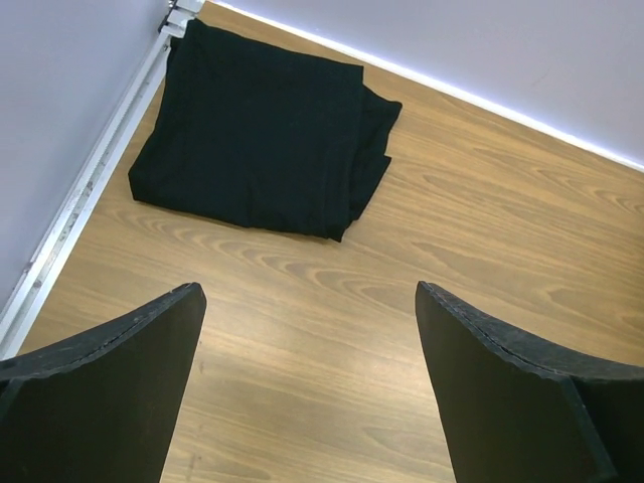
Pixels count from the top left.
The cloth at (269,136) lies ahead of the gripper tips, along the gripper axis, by 31 cm.
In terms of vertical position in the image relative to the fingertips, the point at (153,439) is further down.
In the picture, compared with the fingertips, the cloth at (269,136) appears higher.
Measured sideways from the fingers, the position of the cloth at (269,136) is 6 cm left.
